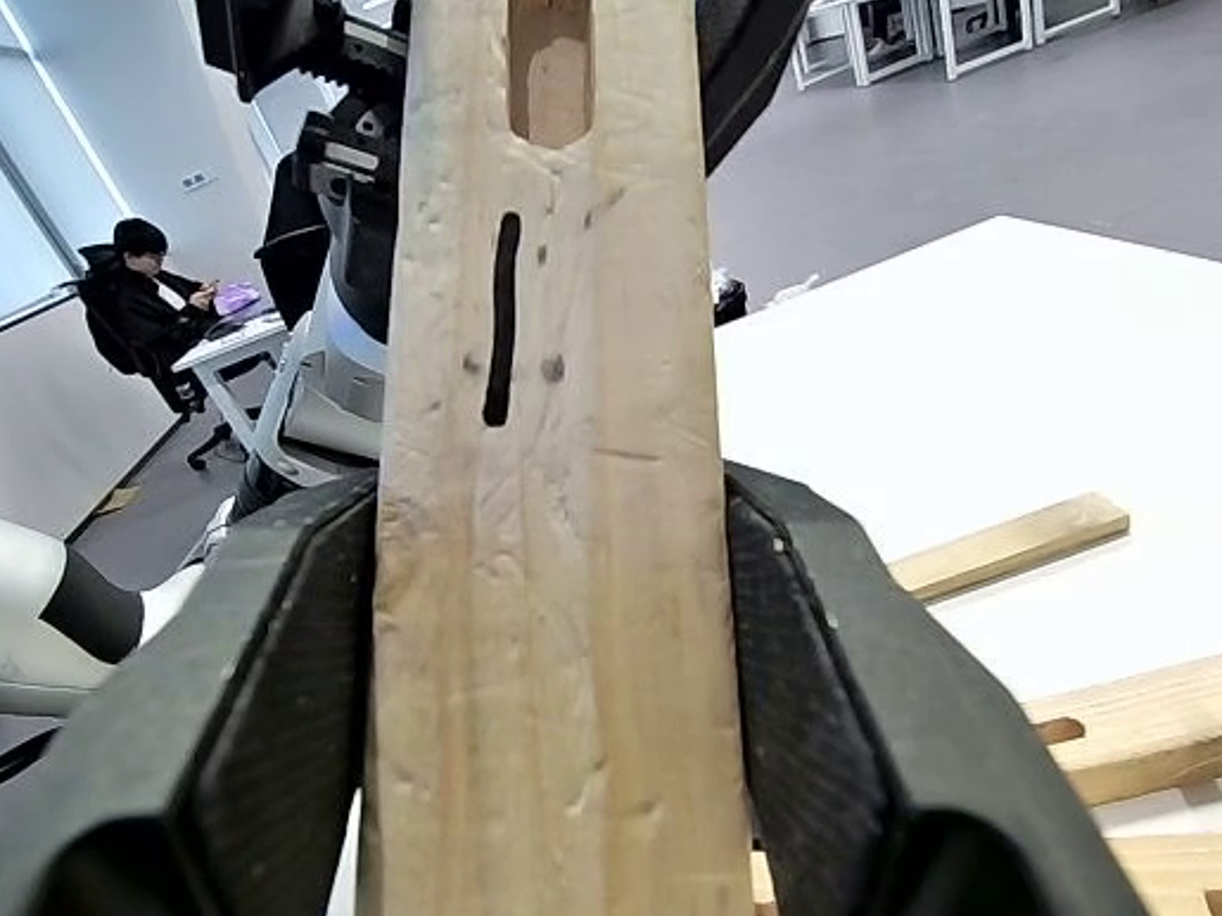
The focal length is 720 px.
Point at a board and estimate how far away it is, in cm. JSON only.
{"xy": [556, 812], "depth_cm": 7.2}
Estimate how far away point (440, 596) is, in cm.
7.8
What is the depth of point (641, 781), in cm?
7.2
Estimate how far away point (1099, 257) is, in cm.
58.5
